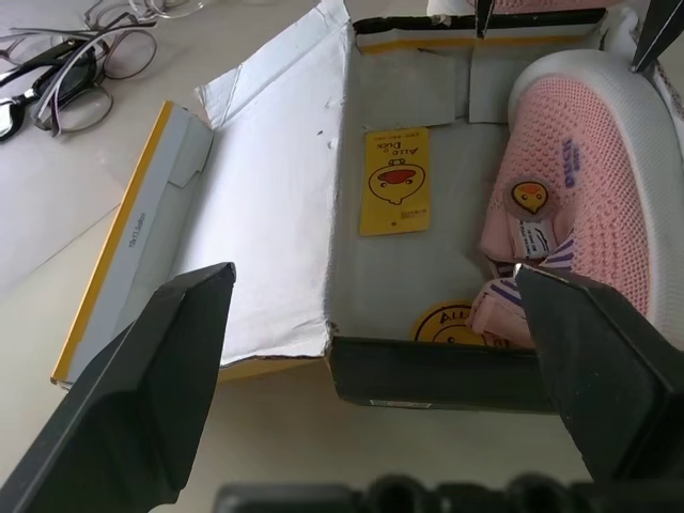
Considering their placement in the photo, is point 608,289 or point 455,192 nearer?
point 608,289

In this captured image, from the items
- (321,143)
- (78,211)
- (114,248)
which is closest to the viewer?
(321,143)

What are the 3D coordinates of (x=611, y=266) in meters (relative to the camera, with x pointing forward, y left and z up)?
(0.151, -0.099, -0.003)

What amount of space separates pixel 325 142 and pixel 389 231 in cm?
6.4

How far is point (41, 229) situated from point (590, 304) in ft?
1.020

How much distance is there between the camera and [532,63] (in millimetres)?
211

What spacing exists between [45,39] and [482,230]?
422 millimetres

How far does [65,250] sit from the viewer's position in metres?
0.257

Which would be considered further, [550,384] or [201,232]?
[201,232]

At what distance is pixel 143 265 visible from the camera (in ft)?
0.713

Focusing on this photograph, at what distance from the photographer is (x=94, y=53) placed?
1.170 feet

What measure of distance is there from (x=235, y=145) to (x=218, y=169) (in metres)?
0.018

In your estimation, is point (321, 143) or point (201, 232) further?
point (201, 232)

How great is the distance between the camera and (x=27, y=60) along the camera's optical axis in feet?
1.218

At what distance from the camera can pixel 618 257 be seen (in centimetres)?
15.0

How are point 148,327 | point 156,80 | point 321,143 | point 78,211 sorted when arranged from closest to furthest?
point 148,327, point 321,143, point 78,211, point 156,80

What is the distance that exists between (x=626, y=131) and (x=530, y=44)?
8.4 cm

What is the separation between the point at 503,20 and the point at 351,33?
7.8cm

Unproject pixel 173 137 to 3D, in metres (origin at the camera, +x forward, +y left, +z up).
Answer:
(0.259, 0.103, 0.076)

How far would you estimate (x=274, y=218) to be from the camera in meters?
0.184

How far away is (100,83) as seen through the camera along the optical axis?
1.145 ft

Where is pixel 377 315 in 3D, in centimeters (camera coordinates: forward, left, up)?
(20.0, -1.8, -2.7)

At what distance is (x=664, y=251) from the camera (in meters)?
0.143
